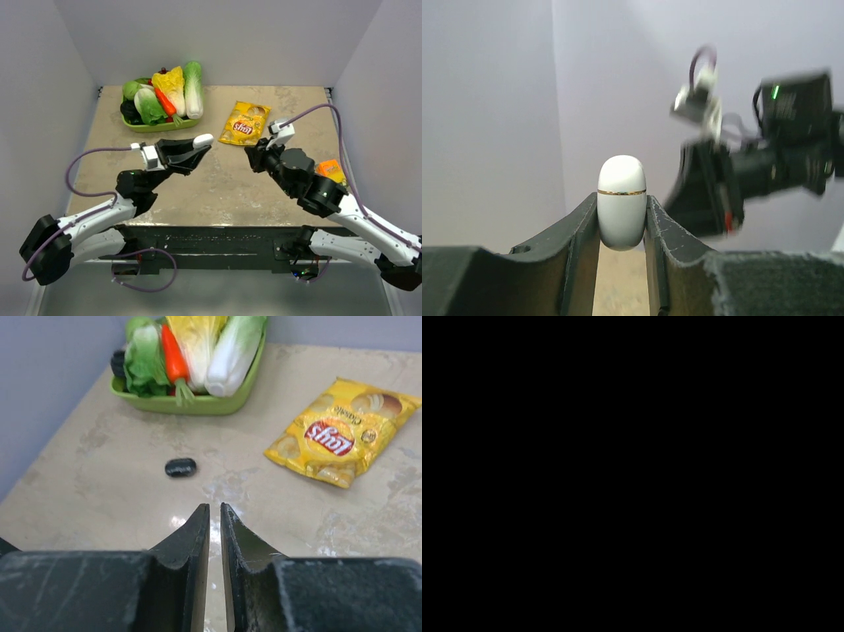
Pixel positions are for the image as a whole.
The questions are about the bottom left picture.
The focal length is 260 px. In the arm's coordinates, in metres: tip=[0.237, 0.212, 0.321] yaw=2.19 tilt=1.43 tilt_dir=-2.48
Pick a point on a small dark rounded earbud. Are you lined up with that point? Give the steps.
Small dark rounded earbud: pixel (181, 467)
Spot straight below the gripper: (265, 588)
Gap right in the image ≈ -0.143 m
Gap up in the image ≈ 0.225 m
Image right, in the arm's axes = (cos(yaw), sin(yaw)) = (cos(2.19), sin(2.19)) = (-0.580, 0.814)
Image up, in the arm's axes = (-sin(yaw), cos(yaw)) = (-0.814, -0.580)
Move = gap right · image right + gap up · image up = -0.143 · (-0.580, 0.814) + 0.225 · (-0.814, -0.580) = (-0.100, -0.247) m
New position = tip + move = (0.237, 0.212) + (-0.100, -0.247) = (0.137, -0.035) m
Distance to move = √((-0.100)² + (-0.247)²) = 0.266 m
Lined up (within 0.02 m)? 0.266 ≥ 0.02, so no
